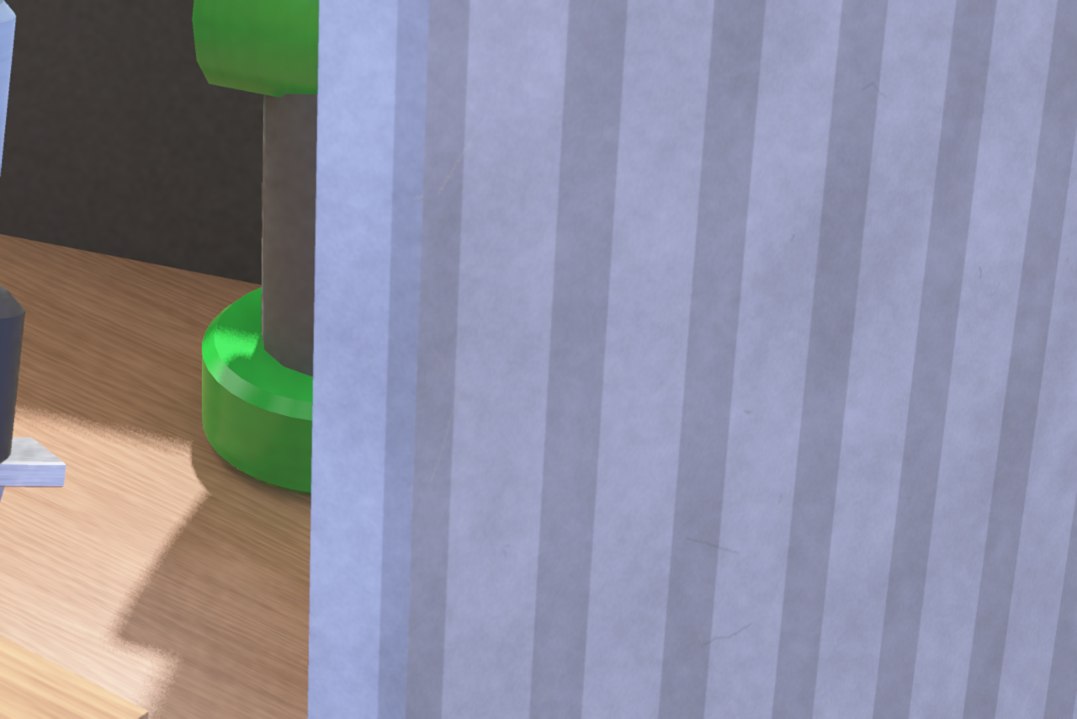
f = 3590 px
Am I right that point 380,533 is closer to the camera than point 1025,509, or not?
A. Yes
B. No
A.
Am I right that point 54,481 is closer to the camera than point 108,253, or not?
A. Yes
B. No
A.
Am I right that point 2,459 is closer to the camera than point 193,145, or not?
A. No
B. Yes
B.
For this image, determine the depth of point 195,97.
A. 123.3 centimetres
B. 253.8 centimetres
A.
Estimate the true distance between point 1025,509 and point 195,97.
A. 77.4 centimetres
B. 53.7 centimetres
B.
